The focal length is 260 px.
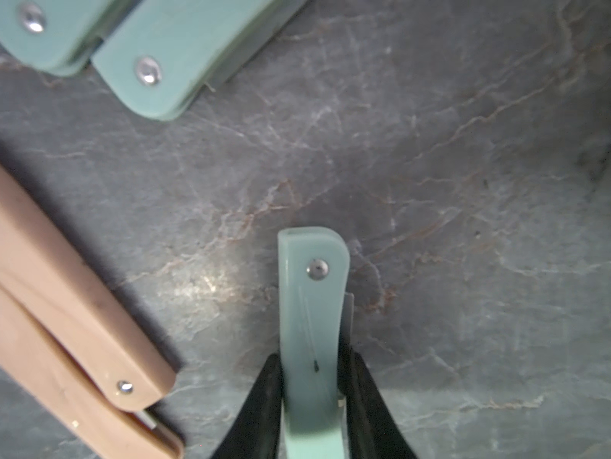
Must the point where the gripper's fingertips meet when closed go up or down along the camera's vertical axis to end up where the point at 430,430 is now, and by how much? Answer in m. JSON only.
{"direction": "down", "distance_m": 0.029}

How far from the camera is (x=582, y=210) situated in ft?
0.279

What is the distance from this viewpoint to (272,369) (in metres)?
0.087

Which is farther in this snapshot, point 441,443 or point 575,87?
point 441,443

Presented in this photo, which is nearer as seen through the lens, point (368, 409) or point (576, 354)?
point (368, 409)

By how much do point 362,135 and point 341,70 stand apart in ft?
0.059

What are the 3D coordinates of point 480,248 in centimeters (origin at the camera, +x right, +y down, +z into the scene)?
(6.0, 0.6, 8.8)

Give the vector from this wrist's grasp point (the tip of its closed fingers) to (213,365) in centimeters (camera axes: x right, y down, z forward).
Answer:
(-3.6, -0.2, 0.2)

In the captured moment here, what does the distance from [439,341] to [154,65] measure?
12.3 cm

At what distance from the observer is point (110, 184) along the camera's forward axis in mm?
81

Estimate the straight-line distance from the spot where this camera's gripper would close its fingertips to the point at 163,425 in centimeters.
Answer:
6.3

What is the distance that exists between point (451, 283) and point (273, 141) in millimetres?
76

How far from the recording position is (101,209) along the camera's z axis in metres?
0.083

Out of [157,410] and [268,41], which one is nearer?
[268,41]

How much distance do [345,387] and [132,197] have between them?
92 millimetres

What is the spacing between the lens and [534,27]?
0.235 ft

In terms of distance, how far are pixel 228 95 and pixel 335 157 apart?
0.036 m

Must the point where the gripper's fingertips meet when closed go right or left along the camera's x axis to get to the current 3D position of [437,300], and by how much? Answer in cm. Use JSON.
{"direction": "right", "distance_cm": 4.6}

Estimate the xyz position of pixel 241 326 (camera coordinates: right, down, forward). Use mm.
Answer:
(-23, 33, 94)

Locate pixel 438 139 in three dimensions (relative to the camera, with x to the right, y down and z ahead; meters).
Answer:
(0.041, -0.026, 0.079)

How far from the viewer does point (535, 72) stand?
0.244ft

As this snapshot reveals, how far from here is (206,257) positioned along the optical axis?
88 mm

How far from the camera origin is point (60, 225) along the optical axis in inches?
3.31

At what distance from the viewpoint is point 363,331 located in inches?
3.75
